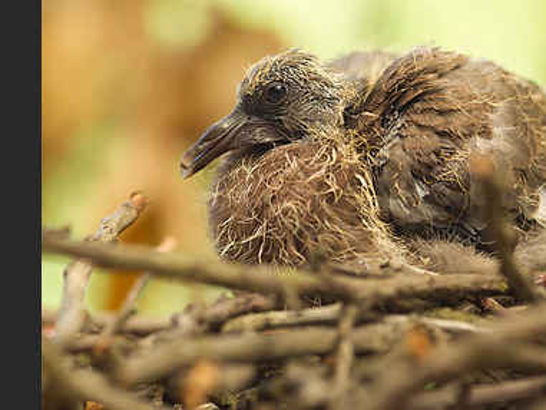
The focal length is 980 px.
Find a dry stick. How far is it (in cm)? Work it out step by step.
Pixel: (270, 275)
Edge pixels: (42, 245), (497, 293)
Size in pixels = sqrt((497 - 42)^2 + (293 - 245)^2) = 458 px
Physical size: about 12.6 cm
Distance from the camera = focal length * physical size / size in pixels = 980 * 12.6 / 458 = 27.0 cm
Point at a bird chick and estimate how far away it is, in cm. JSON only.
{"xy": [387, 155], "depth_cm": 34.6}
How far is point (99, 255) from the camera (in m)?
0.253
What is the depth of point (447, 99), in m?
0.355
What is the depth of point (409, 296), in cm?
28.4
